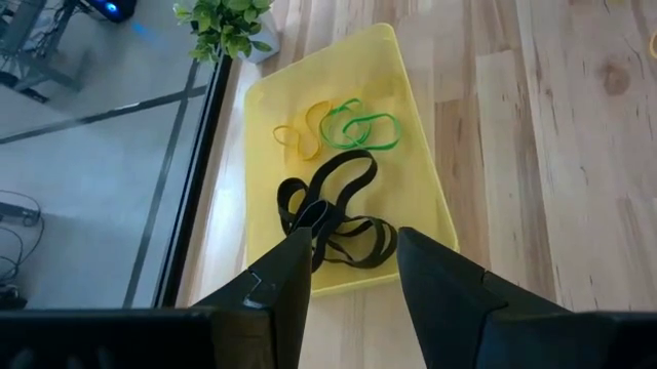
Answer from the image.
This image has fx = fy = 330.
the spot at pixel (x=165, y=56) depth ... 2.50 m
depth order the spot at pixel (x=324, y=322) vs the spot at pixel (x=67, y=121) - farther ... The spot at pixel (x=67, y=121)
closer: the spot at pixel (x=55, y=69) or the spot at pixel (x=152, y=139) ... The spot at pixel (x=152, y=139)
